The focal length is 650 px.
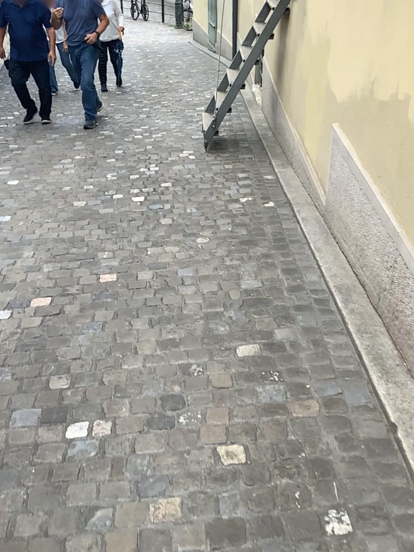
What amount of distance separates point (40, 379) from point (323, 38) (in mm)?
2634

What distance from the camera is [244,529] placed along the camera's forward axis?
1830mm

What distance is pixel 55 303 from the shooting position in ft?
10.3

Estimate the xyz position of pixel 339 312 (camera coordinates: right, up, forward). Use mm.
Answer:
(585, -161, 2902)

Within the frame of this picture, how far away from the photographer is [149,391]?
246 centimetres

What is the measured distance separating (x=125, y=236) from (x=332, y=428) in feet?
6.74

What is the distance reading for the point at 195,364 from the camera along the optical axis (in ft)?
8.55

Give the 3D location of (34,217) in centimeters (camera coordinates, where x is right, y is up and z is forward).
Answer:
(-114, 38, 427)

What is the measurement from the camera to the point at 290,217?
4092mm

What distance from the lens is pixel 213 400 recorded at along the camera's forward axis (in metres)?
2.39

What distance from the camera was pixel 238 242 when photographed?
12.3 ft

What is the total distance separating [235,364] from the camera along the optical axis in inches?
102

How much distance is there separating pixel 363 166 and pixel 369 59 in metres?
0.47

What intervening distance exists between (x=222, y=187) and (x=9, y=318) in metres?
2.17

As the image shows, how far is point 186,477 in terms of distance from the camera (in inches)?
80.4

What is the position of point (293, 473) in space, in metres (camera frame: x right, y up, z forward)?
(0.26, -0.61, 2.02)
